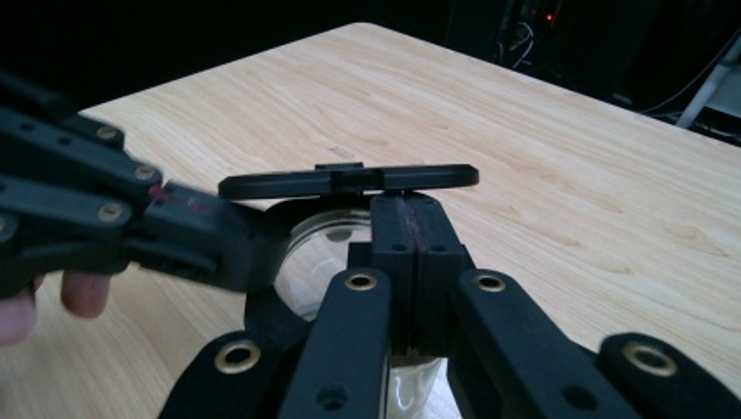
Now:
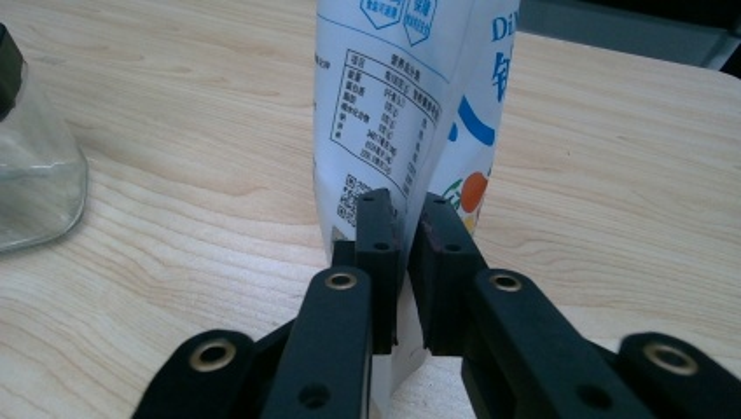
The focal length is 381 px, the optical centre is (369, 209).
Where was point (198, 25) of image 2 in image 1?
[465, 125]
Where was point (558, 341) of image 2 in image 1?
on the gripper
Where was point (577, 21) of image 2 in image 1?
out of view
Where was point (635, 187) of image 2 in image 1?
out of view
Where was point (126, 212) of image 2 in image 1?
hidden
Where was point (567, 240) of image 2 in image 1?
out of view
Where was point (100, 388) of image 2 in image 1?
out of view
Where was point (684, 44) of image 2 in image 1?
out of view
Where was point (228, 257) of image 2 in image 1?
out of view
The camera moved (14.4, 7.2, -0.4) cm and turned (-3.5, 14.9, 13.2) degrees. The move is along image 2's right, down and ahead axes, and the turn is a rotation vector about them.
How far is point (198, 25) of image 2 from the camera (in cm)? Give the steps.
Same point in image 1: (465, 125)
Lens distortion: small
Without the rotation = (465, 125) rotated by (3.5, -14.9, -13.2) degrees = (341, 94)
Parallax in x = 341 - 198 = 143 px
Pixels from centre = 341 - 369 = -28 px
Depth = (focal length · move right - pixels from centre · move ahead) / parallax = (381 · 14.4 - (-28) · (-0.4)) / 143 = (5486.4 - 11.2) / 143 = 5475.2 / 143 = 38.3 cm
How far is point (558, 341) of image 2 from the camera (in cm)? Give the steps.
Same point in image 1: it moves with the camera, so can't triangulate
Depth ≈ 5.5 cm
